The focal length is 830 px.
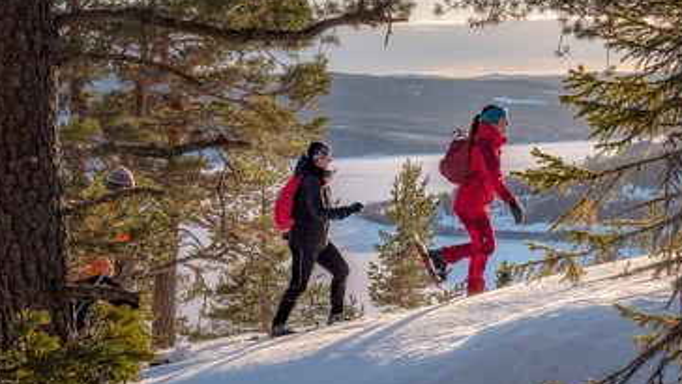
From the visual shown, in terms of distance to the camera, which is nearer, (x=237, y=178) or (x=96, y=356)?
(x=96, y=356)

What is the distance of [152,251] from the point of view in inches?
597

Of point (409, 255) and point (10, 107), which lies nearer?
point (10, 107)

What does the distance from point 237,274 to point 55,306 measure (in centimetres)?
1444

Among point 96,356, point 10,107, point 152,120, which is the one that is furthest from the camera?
point 152,120

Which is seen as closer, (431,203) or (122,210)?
(122,210)

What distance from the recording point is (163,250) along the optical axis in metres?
15.6

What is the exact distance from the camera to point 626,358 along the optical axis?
629 centimetres

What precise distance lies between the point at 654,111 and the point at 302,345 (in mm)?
6361

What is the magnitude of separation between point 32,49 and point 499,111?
5.70m

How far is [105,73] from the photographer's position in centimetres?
1620

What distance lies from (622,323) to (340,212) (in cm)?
355

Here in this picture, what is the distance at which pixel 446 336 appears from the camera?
28.0ft

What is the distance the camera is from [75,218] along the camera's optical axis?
1078 centimetres

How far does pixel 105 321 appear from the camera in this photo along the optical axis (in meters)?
3.45

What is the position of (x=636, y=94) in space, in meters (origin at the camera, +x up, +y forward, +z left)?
(0.48, 3.95, -1.45)

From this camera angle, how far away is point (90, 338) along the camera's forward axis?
3374 millimetres

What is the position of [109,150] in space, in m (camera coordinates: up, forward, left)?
(0.22, 5.06, 1.30)

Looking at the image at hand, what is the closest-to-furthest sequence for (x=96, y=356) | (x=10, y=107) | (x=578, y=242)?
(x=96, y=356)
(x=578, y=242)
(x=10, y=107)

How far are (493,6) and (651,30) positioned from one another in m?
2.82

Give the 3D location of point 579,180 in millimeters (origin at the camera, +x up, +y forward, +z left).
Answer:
(58, 3923, -1158)

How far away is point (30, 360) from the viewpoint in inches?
125

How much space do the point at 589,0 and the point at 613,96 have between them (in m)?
2.32
